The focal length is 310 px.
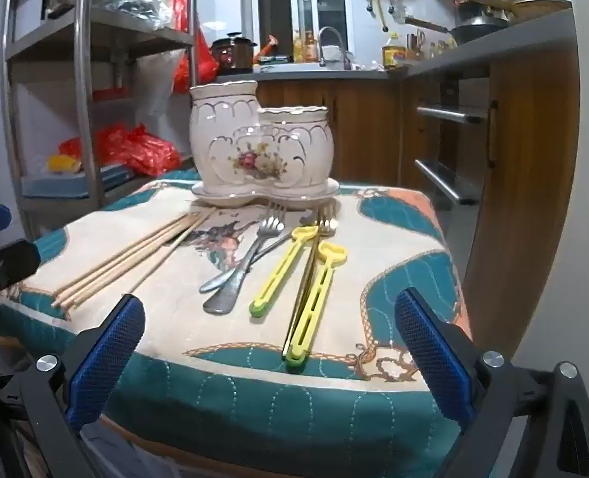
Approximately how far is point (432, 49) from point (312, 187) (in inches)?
71.28

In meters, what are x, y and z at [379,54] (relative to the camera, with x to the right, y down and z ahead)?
(0.615, -1.258, 1.842)

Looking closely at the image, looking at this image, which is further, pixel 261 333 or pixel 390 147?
pixel 390 147

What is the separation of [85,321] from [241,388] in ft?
0.402

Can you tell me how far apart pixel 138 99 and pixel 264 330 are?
4.013ft

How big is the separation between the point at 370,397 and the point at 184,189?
0.404 metres

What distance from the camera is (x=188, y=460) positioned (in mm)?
145

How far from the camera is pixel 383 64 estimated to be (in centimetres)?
178.4

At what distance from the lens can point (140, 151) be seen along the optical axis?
72.4 cm

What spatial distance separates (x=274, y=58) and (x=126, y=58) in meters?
1.352

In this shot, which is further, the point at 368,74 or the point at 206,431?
the point at 368,74

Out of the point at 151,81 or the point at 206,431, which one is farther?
the point at 151,81

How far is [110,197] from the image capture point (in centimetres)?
61.0

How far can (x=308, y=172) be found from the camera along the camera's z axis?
1.099ft

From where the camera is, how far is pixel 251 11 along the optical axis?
6.286 ft

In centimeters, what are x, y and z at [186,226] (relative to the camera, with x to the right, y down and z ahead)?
(-11.5, -1.2, 32.0)

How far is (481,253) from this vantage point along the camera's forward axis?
65.2cm

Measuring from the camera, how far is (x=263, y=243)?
0.952 ft

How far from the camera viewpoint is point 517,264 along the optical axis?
47.8 cm

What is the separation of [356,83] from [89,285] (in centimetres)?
163.3

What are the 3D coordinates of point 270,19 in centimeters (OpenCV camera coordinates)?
(-15.9, -167.2, 195.5)

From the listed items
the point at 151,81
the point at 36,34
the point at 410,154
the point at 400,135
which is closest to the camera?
the point at 36,34

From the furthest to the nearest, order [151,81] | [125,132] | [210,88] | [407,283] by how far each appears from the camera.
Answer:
[151,81] > [125,132] > [210,88] > [407,283]
